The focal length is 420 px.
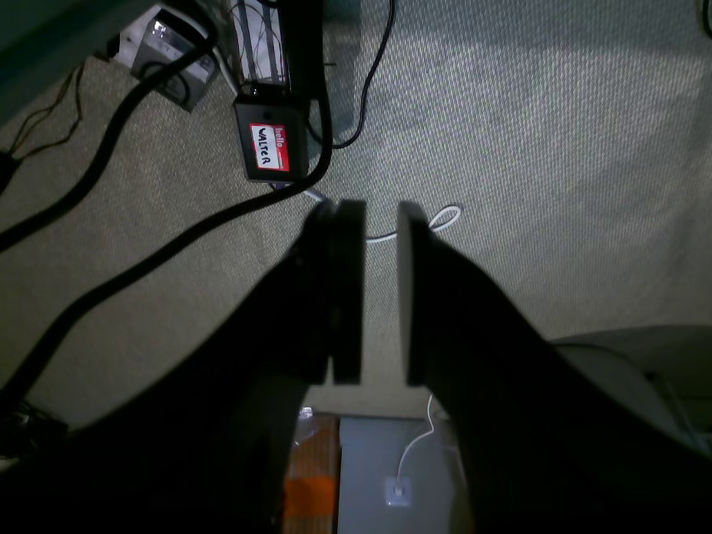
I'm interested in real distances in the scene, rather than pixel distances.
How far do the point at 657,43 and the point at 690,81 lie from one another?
9.1 centimetres

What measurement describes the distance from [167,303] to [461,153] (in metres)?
0.69

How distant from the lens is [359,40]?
568 mm

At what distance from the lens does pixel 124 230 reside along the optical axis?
78.7cm

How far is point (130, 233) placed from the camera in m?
0.79

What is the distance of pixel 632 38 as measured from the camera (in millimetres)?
551

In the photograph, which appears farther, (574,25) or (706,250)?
(706,250)

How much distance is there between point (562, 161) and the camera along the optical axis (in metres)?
0.69

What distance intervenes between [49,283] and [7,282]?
0.281 ft

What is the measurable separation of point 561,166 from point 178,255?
71.5 cm

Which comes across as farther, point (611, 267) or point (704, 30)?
point (611, 267)

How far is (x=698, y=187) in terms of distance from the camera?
2.348 ft

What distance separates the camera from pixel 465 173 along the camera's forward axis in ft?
2.32

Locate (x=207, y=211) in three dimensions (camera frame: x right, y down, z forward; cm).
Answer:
(-25.8, -9.7, 75.1)

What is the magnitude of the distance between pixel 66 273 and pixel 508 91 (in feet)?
2.91

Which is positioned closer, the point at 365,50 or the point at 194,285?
the point at 365,50

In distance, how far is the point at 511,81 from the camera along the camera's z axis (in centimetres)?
59.8

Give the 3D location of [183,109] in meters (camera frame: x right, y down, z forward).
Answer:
(-0.249, -0.228, 0.621)

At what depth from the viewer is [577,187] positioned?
71.9 cm

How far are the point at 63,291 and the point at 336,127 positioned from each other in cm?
68.8

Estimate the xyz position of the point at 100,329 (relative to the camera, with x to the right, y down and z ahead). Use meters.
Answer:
(-0.590, 0.144, 1.000)
